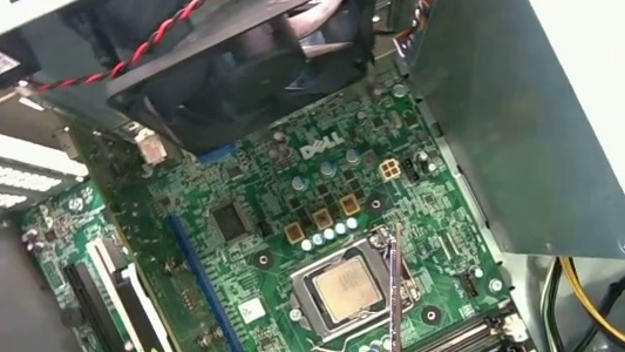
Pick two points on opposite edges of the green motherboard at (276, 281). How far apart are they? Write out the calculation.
Real size ≈ 25.0 cm
Endpoints: (66, 322), (484, 241)
Size in pixels = √((484 - 66)² + (322 - 241)²) = 426 px
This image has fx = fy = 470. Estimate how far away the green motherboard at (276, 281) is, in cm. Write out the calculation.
Distance from the camera = focal length × real size / size in pixels = 470 × 25.0 / 426 = 27.6 cm
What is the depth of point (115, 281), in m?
0.209
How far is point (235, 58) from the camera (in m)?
0.164
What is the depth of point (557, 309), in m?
0.295
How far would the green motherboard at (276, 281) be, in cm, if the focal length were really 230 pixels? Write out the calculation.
Distance from the camera = focal length × real size / size in pixels = 230 × 25.0 / 426 = 13.5 cm
